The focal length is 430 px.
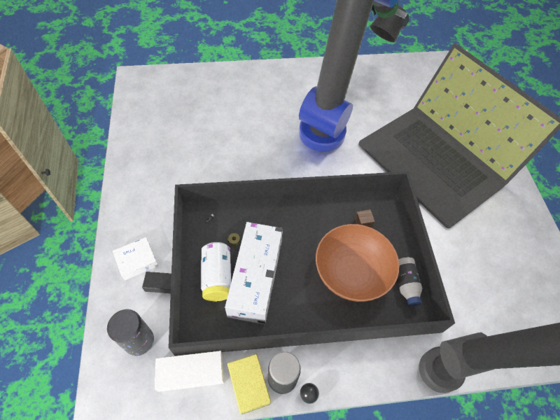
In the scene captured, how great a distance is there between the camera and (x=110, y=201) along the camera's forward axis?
1.12m

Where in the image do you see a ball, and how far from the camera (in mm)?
(309,393), 856 mm

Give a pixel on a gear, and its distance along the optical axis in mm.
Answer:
(232,241), 1049 mm

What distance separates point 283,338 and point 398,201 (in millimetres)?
500

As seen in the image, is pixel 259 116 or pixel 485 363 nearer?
pixel 485 363

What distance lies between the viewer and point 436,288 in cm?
96.9

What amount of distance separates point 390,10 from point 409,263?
2.240 feet

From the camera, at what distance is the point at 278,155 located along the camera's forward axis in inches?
47.90

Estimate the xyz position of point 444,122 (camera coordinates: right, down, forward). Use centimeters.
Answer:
(48.4, -25.7, 125.7)

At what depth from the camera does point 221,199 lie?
1129 mm

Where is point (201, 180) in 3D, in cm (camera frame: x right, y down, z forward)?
(-21.3, -8.1, 116.4)

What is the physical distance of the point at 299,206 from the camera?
112.8 centimetres

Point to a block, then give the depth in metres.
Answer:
[188, 371], 0.874 metres

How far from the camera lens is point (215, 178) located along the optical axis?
1169mm

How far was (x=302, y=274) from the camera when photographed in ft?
3.37

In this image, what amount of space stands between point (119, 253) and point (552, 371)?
101.3 cm

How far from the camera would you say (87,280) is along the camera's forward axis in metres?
1.83

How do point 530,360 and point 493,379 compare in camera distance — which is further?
point 493,379

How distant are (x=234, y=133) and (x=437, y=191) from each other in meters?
0.60

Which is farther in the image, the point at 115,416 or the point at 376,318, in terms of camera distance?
the point at 376,318

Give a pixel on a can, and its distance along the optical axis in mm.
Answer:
(130, 332), 826 mm
